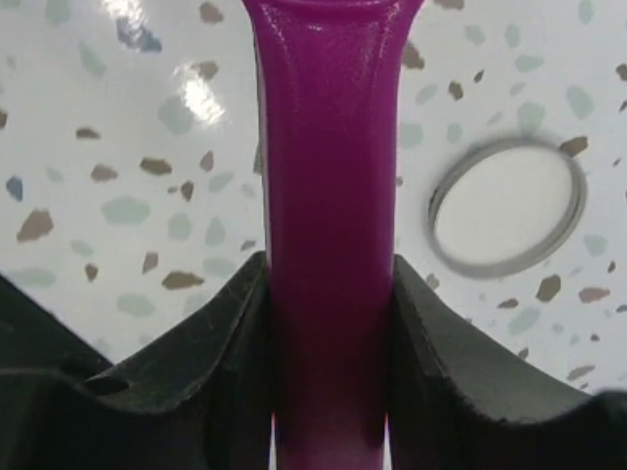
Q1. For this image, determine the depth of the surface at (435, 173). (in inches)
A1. 12.5in

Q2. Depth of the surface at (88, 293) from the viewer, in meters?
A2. 0.323m

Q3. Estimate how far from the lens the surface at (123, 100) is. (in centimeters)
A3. 26.6cm

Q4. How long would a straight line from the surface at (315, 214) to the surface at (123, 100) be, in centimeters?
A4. 18.6cm

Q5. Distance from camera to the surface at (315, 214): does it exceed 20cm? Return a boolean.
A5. False

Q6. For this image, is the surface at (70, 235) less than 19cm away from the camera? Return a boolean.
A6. False

